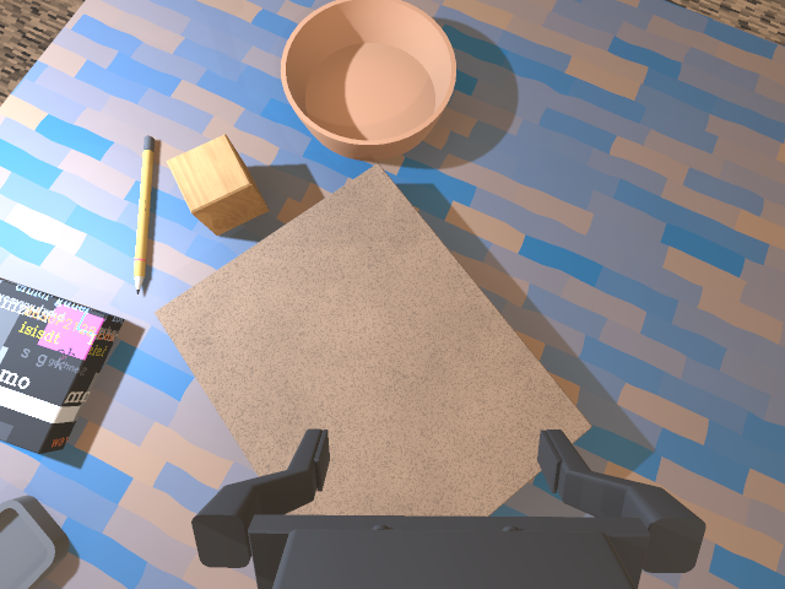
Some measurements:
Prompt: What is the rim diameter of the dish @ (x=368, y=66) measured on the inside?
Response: roughly 139 mm

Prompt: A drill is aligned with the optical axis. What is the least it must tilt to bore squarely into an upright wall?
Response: roughly 77 deg

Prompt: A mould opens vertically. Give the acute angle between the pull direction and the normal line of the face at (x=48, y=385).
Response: roughly 0 deg

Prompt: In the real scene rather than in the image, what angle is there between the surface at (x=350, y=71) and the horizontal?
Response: roughly 0 deg

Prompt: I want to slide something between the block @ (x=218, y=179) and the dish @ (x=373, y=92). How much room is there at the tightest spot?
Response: roughly 57 mm

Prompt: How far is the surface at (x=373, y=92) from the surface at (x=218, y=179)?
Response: roughly 168 mm

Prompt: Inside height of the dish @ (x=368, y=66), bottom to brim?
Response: roughly 38 mm

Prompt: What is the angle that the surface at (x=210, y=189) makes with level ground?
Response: roughly 0 deg

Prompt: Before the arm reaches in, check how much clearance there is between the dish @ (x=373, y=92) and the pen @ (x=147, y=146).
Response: roughly 128 mm

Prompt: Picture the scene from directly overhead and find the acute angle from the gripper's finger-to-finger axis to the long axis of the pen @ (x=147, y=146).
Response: roughly 87 deg

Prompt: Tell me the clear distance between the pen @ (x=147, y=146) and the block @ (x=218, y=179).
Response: roughly 36 mm

